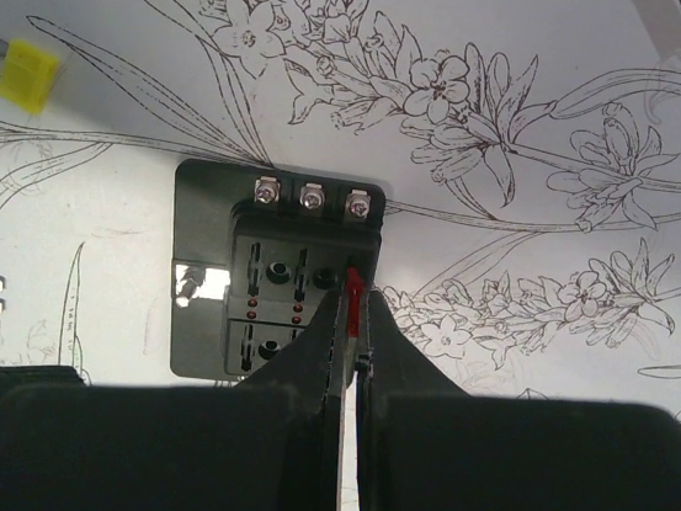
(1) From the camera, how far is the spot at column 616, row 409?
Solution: Maybe 3.3 centimetres.
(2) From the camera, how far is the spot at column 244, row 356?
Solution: Maybe 16.8 centimetres.
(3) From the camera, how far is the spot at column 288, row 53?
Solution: Maybe 15.0 centimetres.
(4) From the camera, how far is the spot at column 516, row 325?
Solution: Maybe 19.3 centimetres.
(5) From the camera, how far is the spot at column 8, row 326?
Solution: Maybe 18.5 centimetres.
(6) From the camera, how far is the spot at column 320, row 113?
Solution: Maybe 15.8 centimetres.
